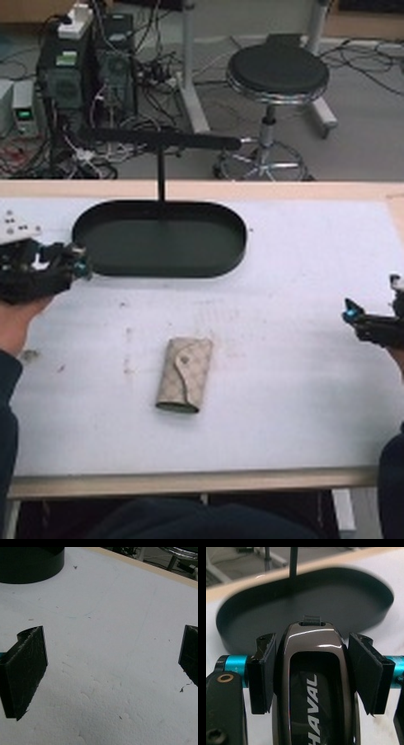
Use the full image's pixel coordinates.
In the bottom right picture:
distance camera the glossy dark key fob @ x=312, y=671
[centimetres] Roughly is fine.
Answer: roughly 9 centimetres
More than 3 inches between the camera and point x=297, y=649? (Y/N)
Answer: Y
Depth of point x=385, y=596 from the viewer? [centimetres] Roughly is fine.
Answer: roughly 33 centimetres
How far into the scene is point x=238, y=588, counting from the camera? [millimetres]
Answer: roughly 340 millimetres
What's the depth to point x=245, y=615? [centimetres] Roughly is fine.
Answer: roughly 29 centimetres
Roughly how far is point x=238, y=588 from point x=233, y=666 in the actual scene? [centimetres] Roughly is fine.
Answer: roughly 30 centimetres
